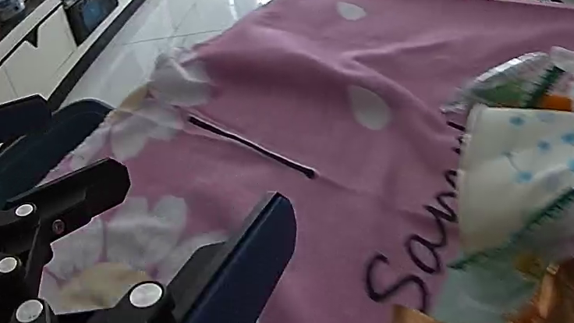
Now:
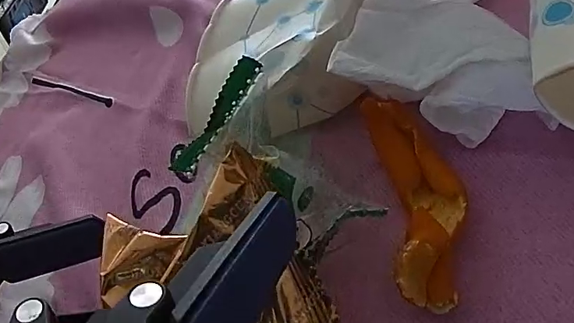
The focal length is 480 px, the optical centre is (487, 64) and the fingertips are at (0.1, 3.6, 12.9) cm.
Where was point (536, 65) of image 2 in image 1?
out of view
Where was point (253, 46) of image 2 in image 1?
[522, 165]
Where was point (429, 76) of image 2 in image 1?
out of view
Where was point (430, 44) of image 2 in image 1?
out of view
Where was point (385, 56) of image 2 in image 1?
out of view
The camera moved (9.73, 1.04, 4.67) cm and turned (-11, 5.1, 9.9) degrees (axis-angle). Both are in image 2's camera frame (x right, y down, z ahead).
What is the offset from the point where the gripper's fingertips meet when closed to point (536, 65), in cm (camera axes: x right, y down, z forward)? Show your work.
In image 1: out of view, so can't triangulate
Depth by eye ≈ 14.5 cm
Right of the camera = (x - centre x) * depth / focal length = (536 - 487) * 14.5 / 480 = 1.5 cm
Down from the camera = (y - centre y) * depth / focal length = (65 - 64) * 14.5 / 480 = 0.0 cm
Offset = (right, down, depth) - fingertips = (1.5, 0.0, 14.5) - (0.1, 3.6, 12.9) = (1.4, -3.6, 1.6) cm
Would the fingertips close on that exact spot? no
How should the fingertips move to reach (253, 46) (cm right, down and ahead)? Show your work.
In image 1: (522, 165)
Lens distortion: too large to triangulate
Depth by eye ≈ 17.9 cm
Right of the camera ≈ -9.5 cm
Down from the camera ≈ -0.7 cm
Offset = (right, down, depth) - fingertips = (-9.5, -0.7, 17.9) - (0.1, 3.6, 12.9) = (-9.6, -4.3, 5.0) cm
Would the fingertips close on that exact spot? no
